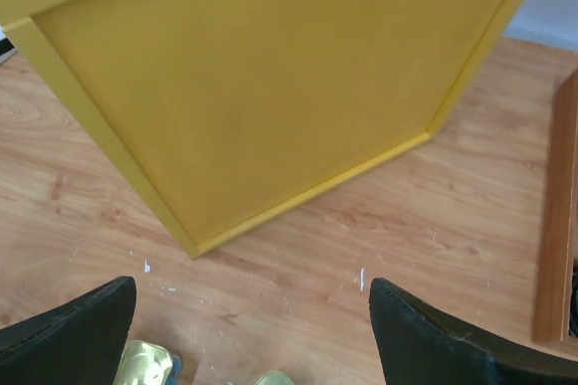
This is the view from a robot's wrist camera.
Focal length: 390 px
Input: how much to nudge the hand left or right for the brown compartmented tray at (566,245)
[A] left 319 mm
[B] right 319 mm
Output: [B] right 319 mm
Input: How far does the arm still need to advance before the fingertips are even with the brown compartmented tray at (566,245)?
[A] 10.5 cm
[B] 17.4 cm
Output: [B] 17.4 cm
